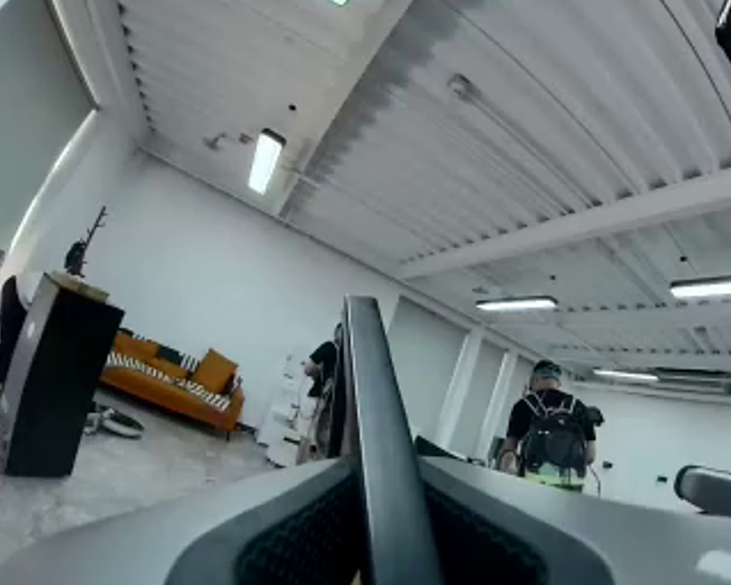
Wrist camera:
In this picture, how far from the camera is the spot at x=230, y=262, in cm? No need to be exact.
About 416 centimetres from the camera.
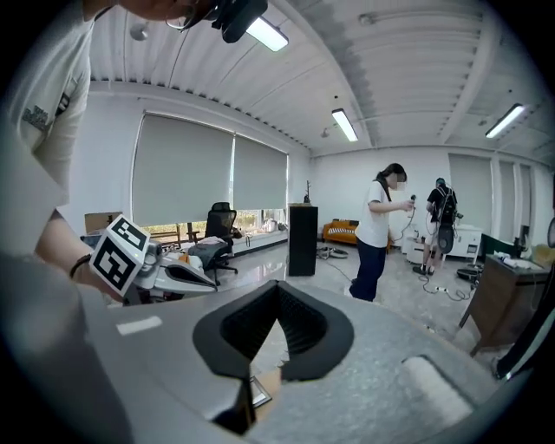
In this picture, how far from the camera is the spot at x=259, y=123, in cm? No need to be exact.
About 247 centimetres from the camera.
